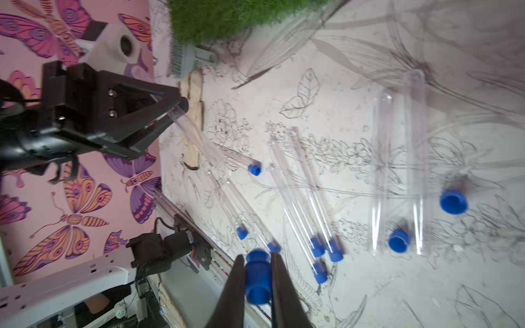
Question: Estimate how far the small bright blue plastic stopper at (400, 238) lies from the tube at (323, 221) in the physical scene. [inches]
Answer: Roughly 3.3 in in a straight line.

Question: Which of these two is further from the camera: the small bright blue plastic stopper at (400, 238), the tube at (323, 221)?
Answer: The tube is the more distant one.

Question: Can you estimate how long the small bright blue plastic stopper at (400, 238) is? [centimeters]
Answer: My estimate is 1.9 cm.

